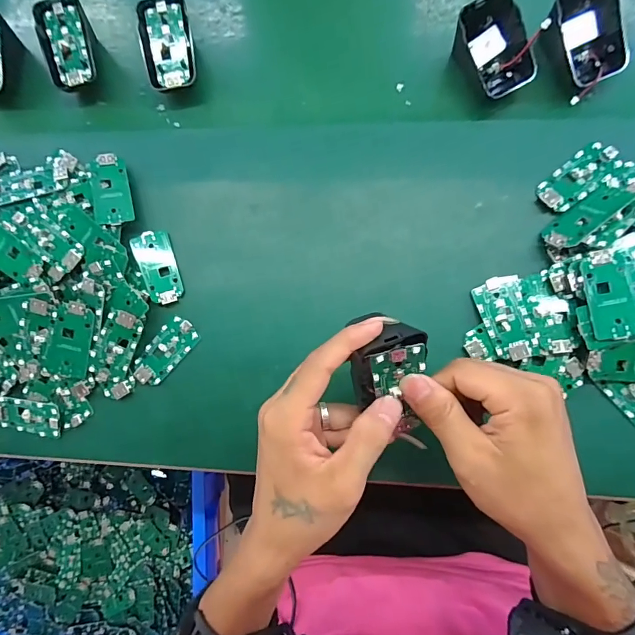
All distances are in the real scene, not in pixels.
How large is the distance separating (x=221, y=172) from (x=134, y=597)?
676 millimetres

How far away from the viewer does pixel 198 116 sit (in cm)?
39.2

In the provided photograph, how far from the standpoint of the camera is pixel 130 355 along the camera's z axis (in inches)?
13.12

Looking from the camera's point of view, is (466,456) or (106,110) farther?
(106,110)

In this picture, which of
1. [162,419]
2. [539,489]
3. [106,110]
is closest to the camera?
[539,489]

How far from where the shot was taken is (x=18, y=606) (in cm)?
60.3

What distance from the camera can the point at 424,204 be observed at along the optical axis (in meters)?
0.352

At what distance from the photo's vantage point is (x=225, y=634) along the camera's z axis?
0.232 metres

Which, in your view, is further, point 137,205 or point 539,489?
point 137,205

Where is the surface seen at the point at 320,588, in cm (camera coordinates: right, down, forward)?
(0.3, 26.3, 37.1)

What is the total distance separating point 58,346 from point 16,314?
0.139 ft

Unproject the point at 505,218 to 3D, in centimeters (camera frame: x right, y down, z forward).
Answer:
(14.9, -7.7, 34.3)

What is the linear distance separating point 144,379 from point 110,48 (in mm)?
318

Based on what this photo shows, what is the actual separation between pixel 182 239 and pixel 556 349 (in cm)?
31.4

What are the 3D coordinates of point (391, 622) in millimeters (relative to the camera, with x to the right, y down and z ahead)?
(65, 270, 339)

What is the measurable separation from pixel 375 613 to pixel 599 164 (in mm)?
417

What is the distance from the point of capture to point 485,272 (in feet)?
1.123

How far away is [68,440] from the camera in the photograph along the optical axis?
33.6 centimetres

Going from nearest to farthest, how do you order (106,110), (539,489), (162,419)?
(539,489) → (162,419) → (106,110)

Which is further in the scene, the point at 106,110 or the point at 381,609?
the point at 106,110

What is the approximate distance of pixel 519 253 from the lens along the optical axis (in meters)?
0.341

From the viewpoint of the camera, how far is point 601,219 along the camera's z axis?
32.0 centimetres

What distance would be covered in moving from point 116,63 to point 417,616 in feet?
1.904
